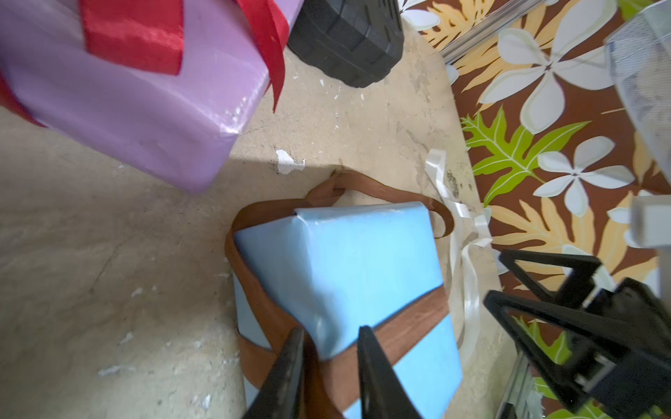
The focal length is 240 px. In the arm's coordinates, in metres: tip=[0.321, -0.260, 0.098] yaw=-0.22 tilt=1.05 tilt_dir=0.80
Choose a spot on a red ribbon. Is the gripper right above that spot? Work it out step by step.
Red ribbon: at (134, 31)
Going straight down, the gripper lands at: (324, 338)
Error right in the picture ≈ -0.082 m
Error up in the picture ≈ 0.076 m
Picture right, in the arm's axes = (cos(yaw), sin(yaw)) = (cos(-0.22), sin(-0.22)) = (0.976, -0.218)
Picture up, in the arm's axes = (-sin(yaw), cos(yaw)) = (0.218, 0.976)
Move = error right × picture right + error up × picture up = -0.082 × (0.976, -0.218) + 0.076 × (0.218, 0.976) = (-0.063, 0.092) m
Goal = tip + move = (0.321, -0.260) + (-0.063, 0.092) = (0.258, -0.168) m
Length of the move = √((-0.063)² + 0.092²) = 0.112 m
Lined up (within 0.02 m)? 0.112 ≥ 0.02, so no
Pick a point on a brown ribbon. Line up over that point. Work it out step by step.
Brown ribbon: at (332, 381)
Going straight down, the gripper lands at: (324, 338)
Error right in the picture ≈ 0.005 m
Error up in the picture ≈ -0.015 m
Picture right, in the arm's axes = (cos(yaw), sin(yaw)) = (cos(-0.22), sin(-0.22)) = (0.976, -0.218)
Picture up, in the arm's axes = (-sin(yaw), cos(yaw)) = (0.218, 0.976)
Move = error right × picture right + error up × picture up = 0.005 × (0.976, -0.218) + (-0.015) × (0.218, 0.976) = (0.002, -0.016) m
Goal = tip + move = (0.321, -0.260) + (0.002, -0.016) = (0.323, -0.276) m
Length of the move = √(0.002² + (-0.016)²) = 0.016 m
Lined up before moving (within 0.02 m)? 0.016 < 0.02, so yes
